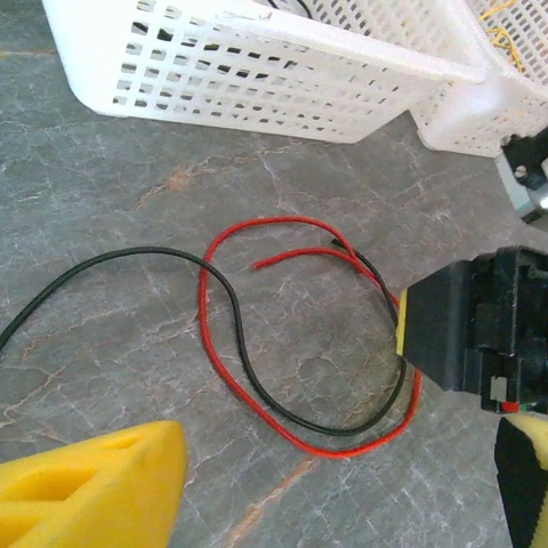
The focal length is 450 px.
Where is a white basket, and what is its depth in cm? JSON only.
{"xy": [226, 63], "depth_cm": 21.5}
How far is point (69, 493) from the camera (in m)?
0.072
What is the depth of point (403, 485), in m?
0.230
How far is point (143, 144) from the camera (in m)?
0.254
